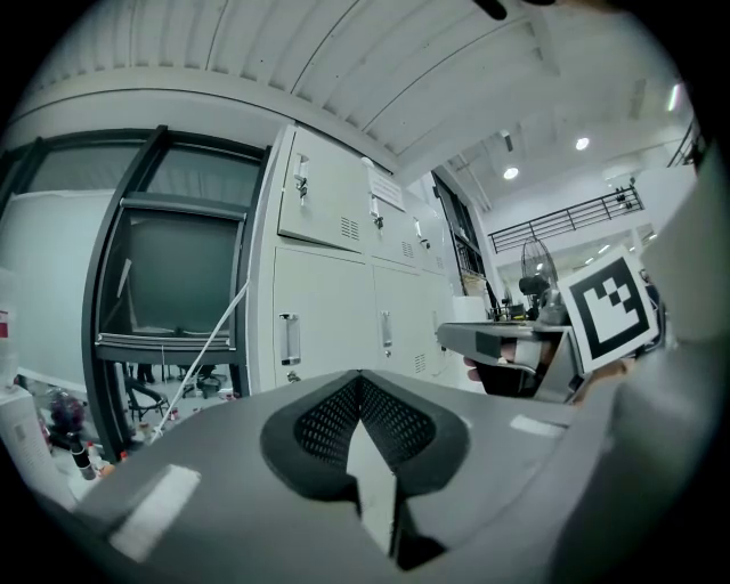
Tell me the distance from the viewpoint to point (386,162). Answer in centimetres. 153.2 cm
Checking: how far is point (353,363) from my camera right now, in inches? 16.7 in
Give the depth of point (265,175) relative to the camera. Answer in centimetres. 98.0 cm
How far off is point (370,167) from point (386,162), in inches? 47.5 in
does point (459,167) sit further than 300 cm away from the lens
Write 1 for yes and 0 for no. 1
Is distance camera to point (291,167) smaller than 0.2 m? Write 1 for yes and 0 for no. 0
